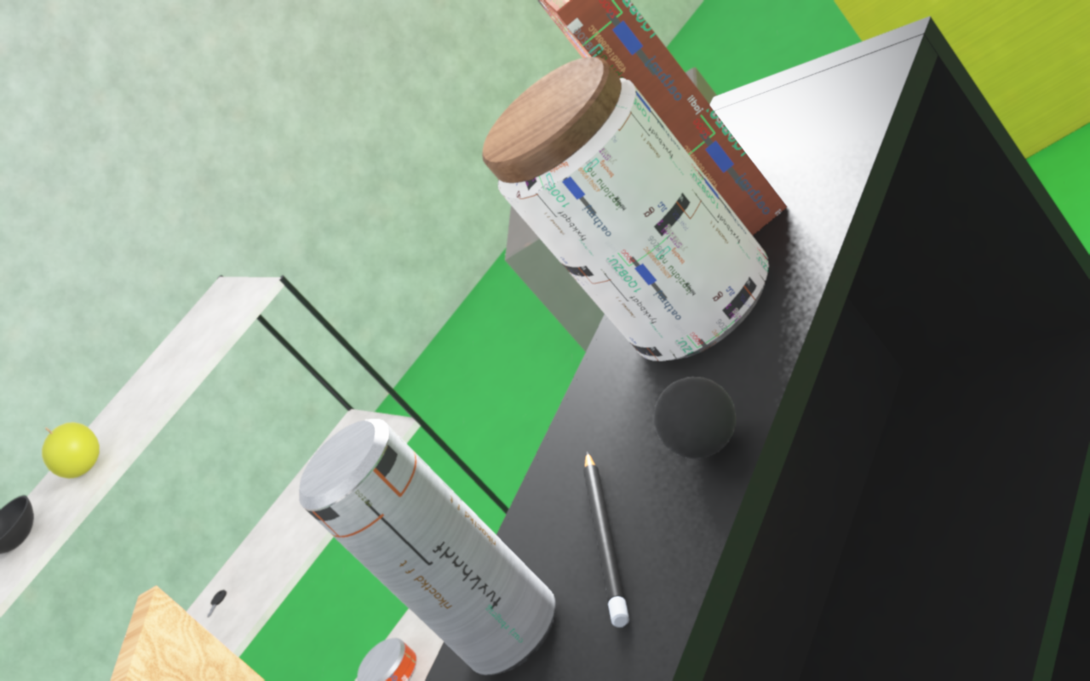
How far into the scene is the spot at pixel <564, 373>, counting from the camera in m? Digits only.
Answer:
3.96
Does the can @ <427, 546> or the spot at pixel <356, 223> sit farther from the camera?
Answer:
spot at pixel <356, 223>
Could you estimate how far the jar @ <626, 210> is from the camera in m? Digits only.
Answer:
0.87
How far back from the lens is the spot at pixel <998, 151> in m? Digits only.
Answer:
1.06
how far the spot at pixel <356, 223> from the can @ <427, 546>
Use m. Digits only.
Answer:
3.67
